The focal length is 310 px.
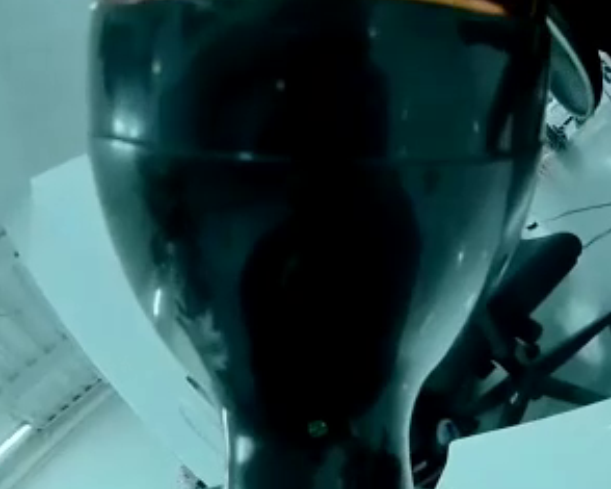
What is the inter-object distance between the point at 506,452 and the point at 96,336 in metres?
1.535

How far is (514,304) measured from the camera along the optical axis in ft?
1.766

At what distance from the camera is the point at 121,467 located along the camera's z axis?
8.936 feet

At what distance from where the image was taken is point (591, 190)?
1.754m

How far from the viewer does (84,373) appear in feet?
10.461

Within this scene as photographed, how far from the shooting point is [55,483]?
2457mm

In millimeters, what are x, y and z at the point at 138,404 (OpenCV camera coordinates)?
(-722, 638, 1129)

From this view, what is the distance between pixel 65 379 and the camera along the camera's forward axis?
295.1 centimetres

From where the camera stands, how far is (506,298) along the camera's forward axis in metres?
0.543

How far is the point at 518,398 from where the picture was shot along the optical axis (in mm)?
530

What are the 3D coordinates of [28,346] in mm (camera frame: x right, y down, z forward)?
(-2624, 792, 2331)

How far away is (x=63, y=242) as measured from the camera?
54.89 inches

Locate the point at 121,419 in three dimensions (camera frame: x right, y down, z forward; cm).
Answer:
(-228.8, 199.1, 313.6)
